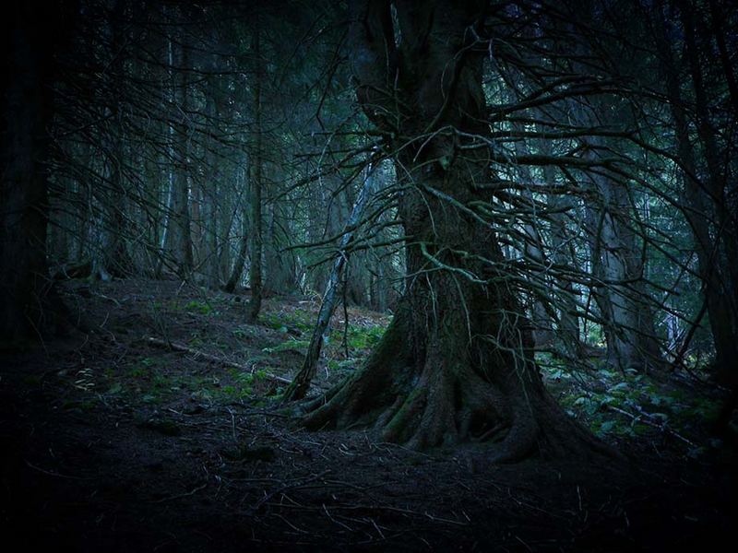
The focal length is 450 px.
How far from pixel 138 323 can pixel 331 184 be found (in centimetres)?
598

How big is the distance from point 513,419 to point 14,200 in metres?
6.29

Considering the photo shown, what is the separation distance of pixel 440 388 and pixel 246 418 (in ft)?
6.85

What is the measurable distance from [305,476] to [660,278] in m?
15.1

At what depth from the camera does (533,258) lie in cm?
362

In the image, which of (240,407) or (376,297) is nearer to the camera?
(240,407)

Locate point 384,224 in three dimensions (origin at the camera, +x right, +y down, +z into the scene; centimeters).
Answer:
(14, -48, 418)

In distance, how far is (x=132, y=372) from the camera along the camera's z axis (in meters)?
6.48

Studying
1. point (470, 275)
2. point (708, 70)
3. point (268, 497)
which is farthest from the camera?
point (708, 70)

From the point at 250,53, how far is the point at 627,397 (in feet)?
22.7

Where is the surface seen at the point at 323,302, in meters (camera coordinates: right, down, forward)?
(-0.57, 0.33, 5.66)

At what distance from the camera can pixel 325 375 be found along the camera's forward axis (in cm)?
802

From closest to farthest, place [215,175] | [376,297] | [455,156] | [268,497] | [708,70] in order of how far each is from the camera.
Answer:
[268,497] → [455,156] → [708,70] → [215,175] → [376,297]

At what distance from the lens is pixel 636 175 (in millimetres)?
3553

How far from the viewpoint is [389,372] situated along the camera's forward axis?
4547 mm

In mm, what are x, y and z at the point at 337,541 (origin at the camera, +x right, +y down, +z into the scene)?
(-168, 1404, 2393)

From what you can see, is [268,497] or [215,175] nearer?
[268,497]

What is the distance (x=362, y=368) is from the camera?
461cm

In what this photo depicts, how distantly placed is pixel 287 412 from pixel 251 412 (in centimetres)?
41

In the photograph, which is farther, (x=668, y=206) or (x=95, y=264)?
(x=668, y=206)

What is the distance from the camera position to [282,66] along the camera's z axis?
5.32 metres

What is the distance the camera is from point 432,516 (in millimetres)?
2738

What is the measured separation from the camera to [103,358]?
675 centimetres
